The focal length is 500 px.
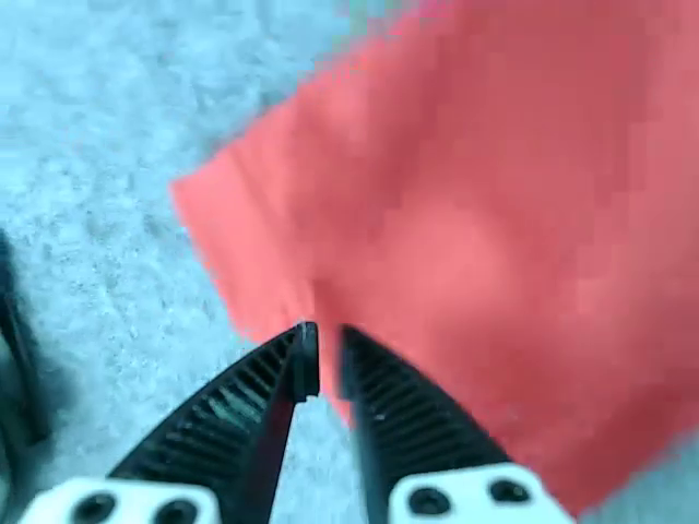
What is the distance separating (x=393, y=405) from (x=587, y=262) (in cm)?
11.9

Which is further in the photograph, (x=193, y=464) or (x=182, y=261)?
(x=182, y=261)

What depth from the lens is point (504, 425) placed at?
0.190m

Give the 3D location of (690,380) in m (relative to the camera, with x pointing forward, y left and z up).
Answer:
(0.187, -0.134, -0.047)

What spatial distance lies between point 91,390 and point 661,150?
235 mm

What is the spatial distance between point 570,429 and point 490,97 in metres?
0.127

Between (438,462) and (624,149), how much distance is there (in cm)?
14.2

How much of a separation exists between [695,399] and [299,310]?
155 mm

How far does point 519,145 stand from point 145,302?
6.05 inches

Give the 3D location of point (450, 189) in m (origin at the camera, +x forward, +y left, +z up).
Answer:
(0.182, -0.042, 0.025)

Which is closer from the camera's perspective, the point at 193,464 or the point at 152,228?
the point at 193,464

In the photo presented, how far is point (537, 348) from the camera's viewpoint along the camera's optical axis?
0.189 meters

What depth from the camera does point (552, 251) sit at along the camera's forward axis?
0.599 feet

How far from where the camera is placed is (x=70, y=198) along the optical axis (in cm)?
19.2

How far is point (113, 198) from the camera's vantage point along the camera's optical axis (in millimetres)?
191

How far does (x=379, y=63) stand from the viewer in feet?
0.564

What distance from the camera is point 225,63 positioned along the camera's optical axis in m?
0.179

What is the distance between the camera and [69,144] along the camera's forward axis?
0.188m

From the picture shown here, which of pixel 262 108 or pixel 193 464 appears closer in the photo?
pixel 193 464

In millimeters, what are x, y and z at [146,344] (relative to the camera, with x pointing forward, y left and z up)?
(202, 77, -35)

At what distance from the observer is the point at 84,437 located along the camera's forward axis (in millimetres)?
211
